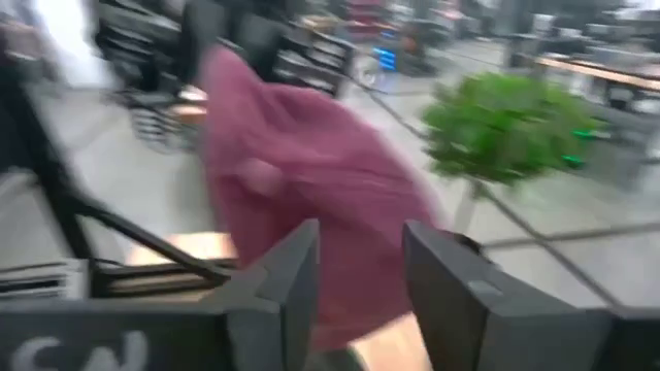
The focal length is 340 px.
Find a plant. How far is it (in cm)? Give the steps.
Pixel: (504, 130)
Edges: (503, 183), (519, 75)
Span in pixels = √((519 − 503)² + (183 − 75)²) = 109 px
True span ≈ 14.3 cm
Depth = focal length × true span ÷ span in pixels = 340 × 14.3 ÷ 109 = 44.6 cm
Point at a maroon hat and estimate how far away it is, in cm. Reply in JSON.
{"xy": [299, 196], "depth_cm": 15.9}
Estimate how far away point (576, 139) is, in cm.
43.0
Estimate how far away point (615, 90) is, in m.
2.53
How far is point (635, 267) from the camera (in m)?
1.89
